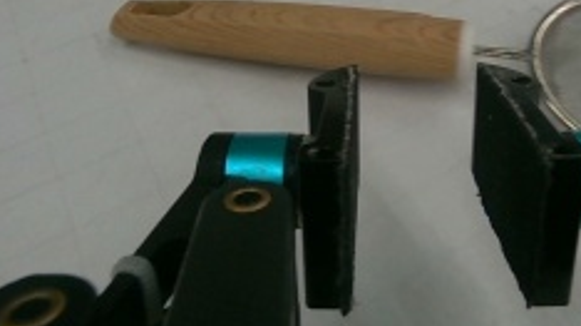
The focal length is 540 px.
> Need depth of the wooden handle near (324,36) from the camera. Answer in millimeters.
166 millimeters
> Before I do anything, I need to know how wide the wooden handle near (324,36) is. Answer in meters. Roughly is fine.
0.02 meters
